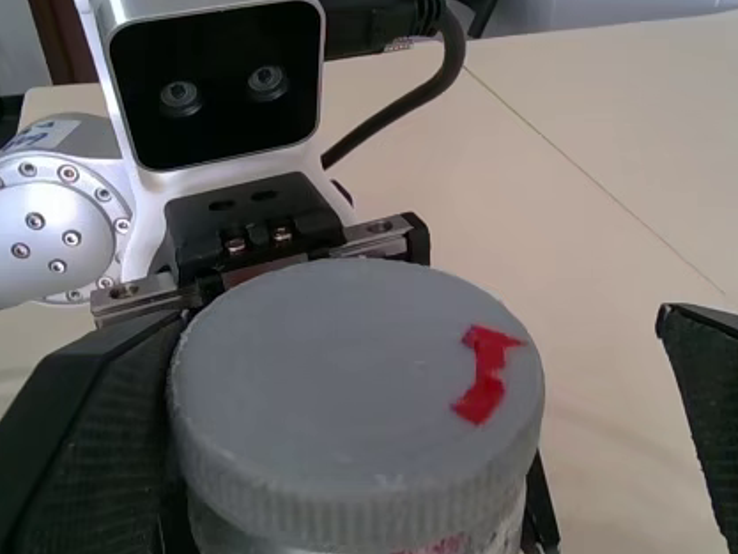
> Camera-to-spot at pixel column 266, row 91 range? Reply in plain English.
About 14.3 cm from the camera.
> how far the spot at pixel column 567, row 186 from the grey lid @ column 351, row 402
Reply in plain English.
Best guess: 42.2 cm.
> I'd like the distance from the camera to the grey lid @ column 351, row 402. Reply in plain English.
Somewhere near 8.1 cm.
> How far off is the spot at pixel column 223, row 538 from whoever took this picture? Reply in plain English.
Estimated at 8.2 cm.
> Of the spot at pixel column 707, row 291 and the spot at pixel column 510, row 92, which has the smaller depth? Reply in plain English.
It looks like the spot at pixel column 707, row 291 is nearer.
> what depth is the spot at pixel column 567, row 186 at
Reply in plain English.
Estimated at 47.3 cm.
> i need the depth for the spot at pixel column 195, row 124
Reply in plain English.
The spot at pixel column 195, row 124 sits about 14.3 cm away.
> depth of the spot at pixel column 147, row 415
Reply in plain English.
About 8.1 cm.
